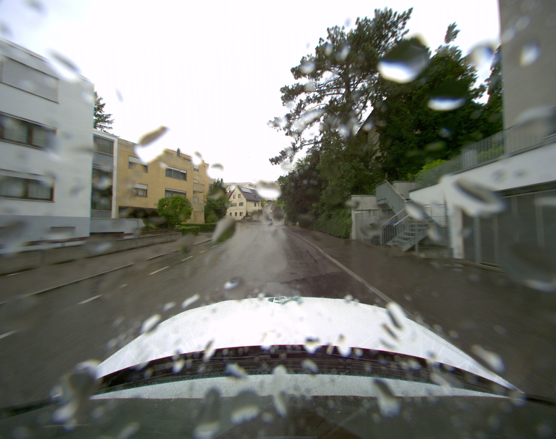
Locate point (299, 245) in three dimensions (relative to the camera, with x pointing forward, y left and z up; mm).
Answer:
(11997, -1018, -1547)

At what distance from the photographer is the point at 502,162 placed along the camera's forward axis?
239 inches

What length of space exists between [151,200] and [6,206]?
13774 millimetres

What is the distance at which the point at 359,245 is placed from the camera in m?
10.7

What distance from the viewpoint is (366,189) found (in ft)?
50.3

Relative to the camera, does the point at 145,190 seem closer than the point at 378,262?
No

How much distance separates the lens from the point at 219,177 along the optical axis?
1661 inches

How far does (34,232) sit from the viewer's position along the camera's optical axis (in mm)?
10904

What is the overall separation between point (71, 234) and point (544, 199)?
20269 mm

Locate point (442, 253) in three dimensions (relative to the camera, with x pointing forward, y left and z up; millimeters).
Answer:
(8058, -6220, -1348)

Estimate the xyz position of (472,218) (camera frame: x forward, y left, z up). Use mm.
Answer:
(7517, -6873, -3)

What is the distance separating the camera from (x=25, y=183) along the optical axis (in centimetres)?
1069

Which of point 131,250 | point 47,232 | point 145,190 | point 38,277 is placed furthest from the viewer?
point 145,190

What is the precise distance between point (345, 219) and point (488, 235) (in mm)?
7761

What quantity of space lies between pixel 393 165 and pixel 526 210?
10.5m

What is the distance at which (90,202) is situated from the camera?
1291 centimetres

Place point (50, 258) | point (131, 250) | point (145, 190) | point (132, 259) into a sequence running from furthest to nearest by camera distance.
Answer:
point (145, 190)
point (131, 250)
point (132, 259)
point (50, 258)

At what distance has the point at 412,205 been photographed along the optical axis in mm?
11548

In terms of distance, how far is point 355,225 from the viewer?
13047 mm

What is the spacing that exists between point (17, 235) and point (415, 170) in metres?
22.9

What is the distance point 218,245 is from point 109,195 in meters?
15.5

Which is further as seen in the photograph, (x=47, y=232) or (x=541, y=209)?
(x=47, y=232)

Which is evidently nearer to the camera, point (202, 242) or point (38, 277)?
point (38, 277)
